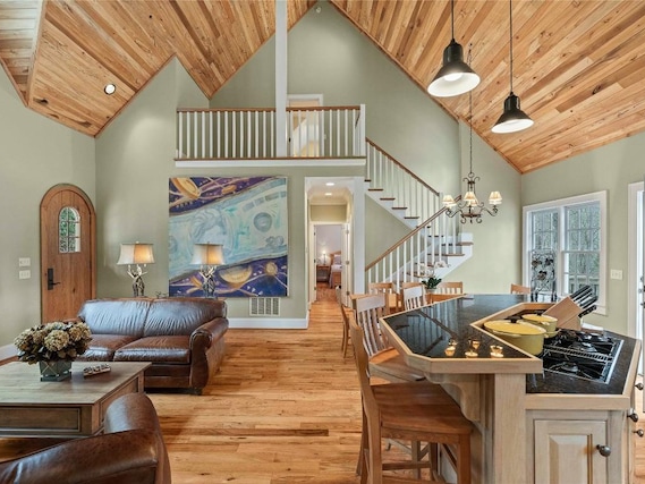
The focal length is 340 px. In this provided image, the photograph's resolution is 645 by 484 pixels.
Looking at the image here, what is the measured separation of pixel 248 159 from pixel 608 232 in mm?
4986

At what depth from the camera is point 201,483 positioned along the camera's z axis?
6.28 ft

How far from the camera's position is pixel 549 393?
45.7 inches

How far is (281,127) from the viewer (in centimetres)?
538

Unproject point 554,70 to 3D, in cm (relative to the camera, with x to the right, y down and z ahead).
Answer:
(265, -196, 394)

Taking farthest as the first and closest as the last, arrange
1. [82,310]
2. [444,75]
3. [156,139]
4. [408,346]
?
[156,139], [82,310], [444,75], [408,346]

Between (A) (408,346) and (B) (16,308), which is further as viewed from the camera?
(B) (16,308)

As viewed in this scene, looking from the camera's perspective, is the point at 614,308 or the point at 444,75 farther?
the point at 614,308

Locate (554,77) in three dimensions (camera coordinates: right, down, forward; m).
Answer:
(2.69, -1.91, 4.00)

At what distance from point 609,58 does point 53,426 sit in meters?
5.42

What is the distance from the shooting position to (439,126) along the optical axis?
6980mm

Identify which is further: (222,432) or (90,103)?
(90,103)

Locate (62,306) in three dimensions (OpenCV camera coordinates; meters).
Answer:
(-3.74, 0.93, 4.74)

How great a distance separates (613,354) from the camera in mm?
1550

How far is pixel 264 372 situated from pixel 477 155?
5393 millimetres

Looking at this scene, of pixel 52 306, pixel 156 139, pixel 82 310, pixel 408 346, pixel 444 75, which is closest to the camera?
pixel 408 346

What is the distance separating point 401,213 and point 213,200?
3346mm

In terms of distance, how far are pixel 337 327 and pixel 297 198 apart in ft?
7.28

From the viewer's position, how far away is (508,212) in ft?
20.9

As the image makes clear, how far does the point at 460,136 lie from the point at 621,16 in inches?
139

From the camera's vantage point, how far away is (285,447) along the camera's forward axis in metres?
2.27

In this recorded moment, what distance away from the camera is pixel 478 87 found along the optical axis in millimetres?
5320

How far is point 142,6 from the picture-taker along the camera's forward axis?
4.35 m
